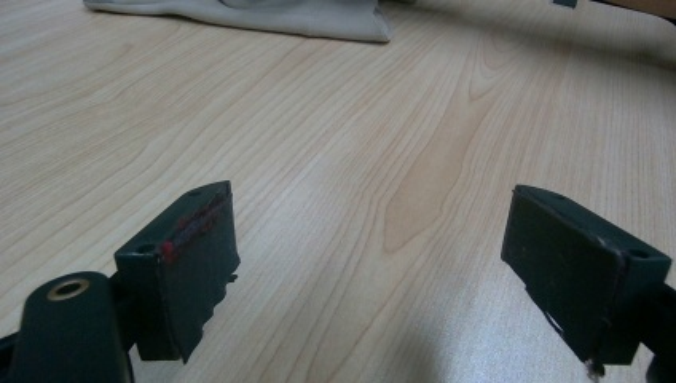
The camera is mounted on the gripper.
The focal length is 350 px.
If you measured from the camera, would the spot at 509,42 or the spot at 209,243 be closer? Answer: the spot at 209,243
Distance of the spot at 534,323 from the lens? Answer: 12.5 cm
What's the depth of the spot at 504,31 in this frame? Answer: 28.4 cm
Which of these two is further from the camera: the spot at 627,347, the spot at 562,126? Answer: the spot at 562,126
Estimate how far from the lens the spot at 246,34 is. Answer: 25.8 cm
How far would I have to move to get from the spot at 504,31 to the spot at 534,323 in a straight line? Answer: 24.9 cm
